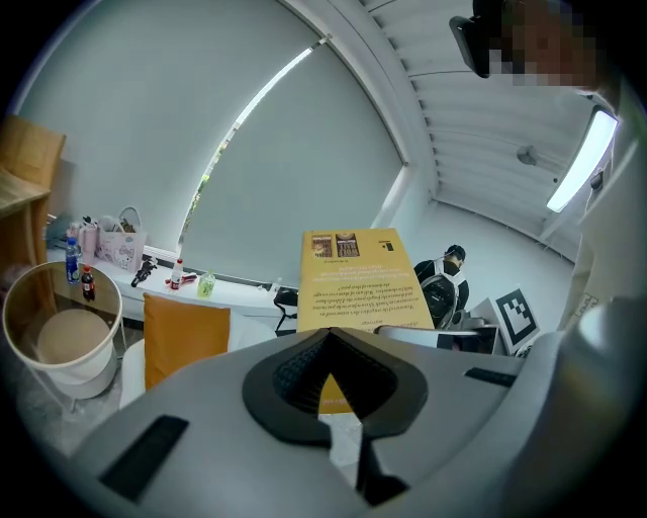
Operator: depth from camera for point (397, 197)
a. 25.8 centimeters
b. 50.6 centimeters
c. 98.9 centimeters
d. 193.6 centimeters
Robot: d.
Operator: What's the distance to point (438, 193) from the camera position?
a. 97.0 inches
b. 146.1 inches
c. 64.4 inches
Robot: a.
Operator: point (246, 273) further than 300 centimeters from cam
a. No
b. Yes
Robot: a.
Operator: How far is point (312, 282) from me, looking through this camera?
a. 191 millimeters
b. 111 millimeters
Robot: a.
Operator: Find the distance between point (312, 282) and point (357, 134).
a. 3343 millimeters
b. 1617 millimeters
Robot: b.
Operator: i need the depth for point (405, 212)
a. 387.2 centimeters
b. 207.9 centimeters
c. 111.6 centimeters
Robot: b.
